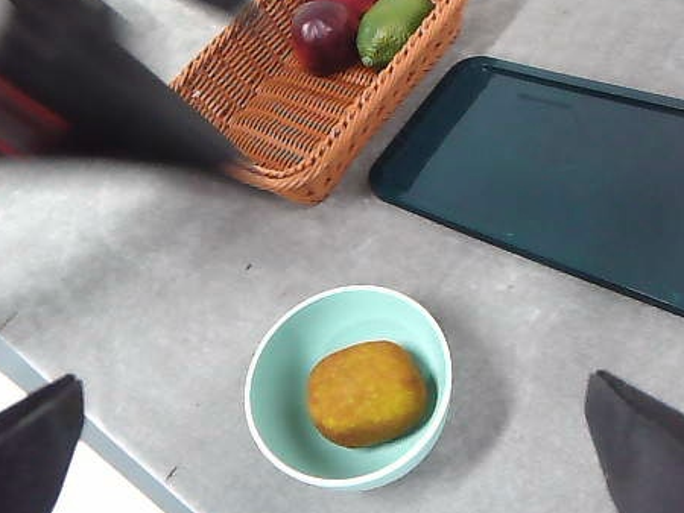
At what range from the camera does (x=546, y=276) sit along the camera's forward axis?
446 mm

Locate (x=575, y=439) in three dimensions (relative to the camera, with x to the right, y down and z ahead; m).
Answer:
(0.129, 0.101, 0.385)

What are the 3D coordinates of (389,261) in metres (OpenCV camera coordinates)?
(0.034, 0.004, 0.489)

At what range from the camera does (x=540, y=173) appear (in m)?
0.490

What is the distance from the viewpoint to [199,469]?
1.437ft

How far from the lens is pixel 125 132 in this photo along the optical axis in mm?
167

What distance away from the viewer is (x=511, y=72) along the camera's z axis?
21.79 inches

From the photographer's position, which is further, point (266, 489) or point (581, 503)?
point (266, 489)

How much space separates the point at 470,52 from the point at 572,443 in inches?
13.73

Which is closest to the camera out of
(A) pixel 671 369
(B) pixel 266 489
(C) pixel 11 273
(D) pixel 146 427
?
(A) pixel 671 369

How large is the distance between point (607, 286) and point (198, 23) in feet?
1.728

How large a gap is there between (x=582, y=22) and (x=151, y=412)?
461 millimetres

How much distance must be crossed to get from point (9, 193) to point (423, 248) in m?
0.421

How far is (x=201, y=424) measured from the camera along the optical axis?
1.497ft

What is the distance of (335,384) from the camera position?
0.398m

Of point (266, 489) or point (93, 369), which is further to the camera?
point (93, 369)

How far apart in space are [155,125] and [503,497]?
0.298m

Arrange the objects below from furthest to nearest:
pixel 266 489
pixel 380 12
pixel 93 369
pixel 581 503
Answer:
1. pixel 380 12
2. pixel 93 369
3. pixel 266 489
4. pixel 581 503

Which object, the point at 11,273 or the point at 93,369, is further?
the point at 11,273

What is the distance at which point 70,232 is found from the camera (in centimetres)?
60.3

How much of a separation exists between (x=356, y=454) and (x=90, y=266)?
0.965 feet

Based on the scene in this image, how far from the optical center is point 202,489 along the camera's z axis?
43.0 centimetres

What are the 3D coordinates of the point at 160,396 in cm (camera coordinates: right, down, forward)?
(-12.5, 9.7, 47.7)
